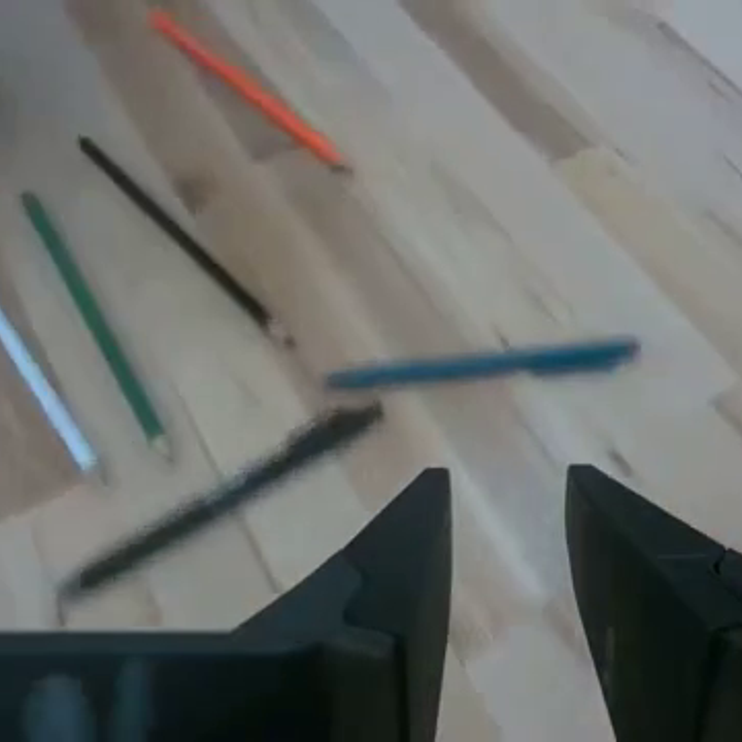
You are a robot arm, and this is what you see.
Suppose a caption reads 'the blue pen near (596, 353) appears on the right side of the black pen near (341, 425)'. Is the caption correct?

yes

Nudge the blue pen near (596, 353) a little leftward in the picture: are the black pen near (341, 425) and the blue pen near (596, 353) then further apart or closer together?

closer together

